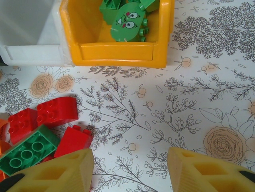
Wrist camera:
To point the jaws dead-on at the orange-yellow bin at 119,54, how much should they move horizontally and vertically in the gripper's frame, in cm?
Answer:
1.1 cm left / 3.9 cm up
